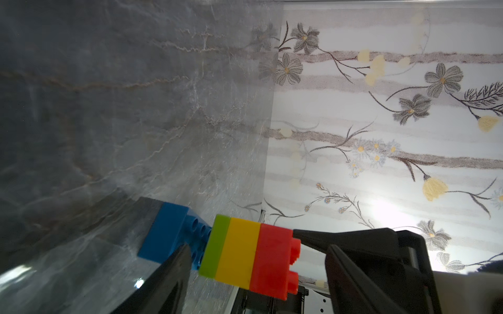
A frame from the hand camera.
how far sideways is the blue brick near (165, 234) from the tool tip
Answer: Should be 2.2 inches to the left.
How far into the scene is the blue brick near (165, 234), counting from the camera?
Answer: I'd say 4.2 inches.
